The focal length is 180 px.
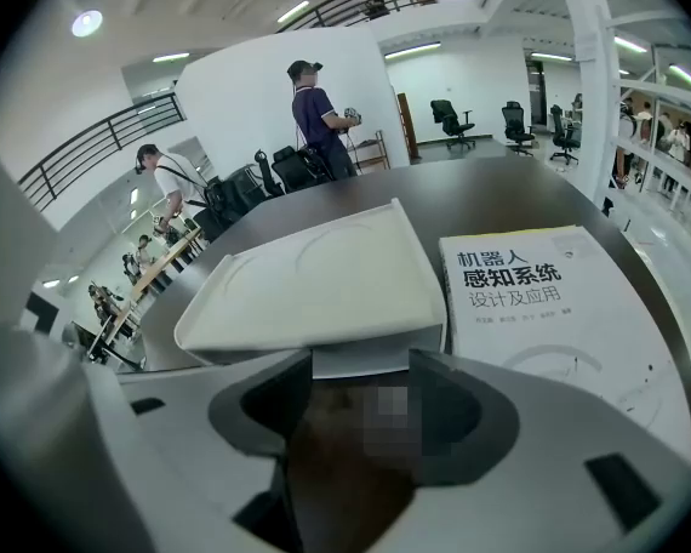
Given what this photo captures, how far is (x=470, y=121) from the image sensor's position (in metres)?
2.585

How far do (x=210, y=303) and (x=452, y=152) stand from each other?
4.133 metres

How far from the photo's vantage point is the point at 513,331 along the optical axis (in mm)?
97

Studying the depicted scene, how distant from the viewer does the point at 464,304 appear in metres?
0.128

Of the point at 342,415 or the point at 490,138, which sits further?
the point at 490,138

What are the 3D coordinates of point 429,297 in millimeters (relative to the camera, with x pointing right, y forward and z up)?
(44, 91, -12)

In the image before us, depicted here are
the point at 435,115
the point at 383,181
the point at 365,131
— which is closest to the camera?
the point at 383,181

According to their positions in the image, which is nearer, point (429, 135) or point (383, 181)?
point (383, 181)

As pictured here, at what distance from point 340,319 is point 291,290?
0.178 feet

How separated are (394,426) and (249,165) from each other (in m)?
3.459

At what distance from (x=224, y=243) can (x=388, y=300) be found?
28.75 inches

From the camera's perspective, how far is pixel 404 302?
9.6 cm

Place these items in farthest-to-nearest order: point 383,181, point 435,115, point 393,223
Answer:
point 435,115
point 383,181
point 393,223

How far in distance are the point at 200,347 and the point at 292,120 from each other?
3031 millimetres

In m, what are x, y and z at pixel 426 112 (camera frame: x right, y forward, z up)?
(1.704, 2.822, 3.556)

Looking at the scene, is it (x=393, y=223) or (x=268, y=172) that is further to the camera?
(x=268, y=172)

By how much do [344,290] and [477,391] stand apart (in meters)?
0.089

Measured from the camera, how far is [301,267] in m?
0.157

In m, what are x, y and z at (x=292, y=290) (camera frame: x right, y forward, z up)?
(-0.041, 0.140, -0.011)

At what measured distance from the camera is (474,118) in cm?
249.6

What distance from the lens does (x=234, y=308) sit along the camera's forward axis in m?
0.154

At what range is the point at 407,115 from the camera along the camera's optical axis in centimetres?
254.2

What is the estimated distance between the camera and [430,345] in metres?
0.111
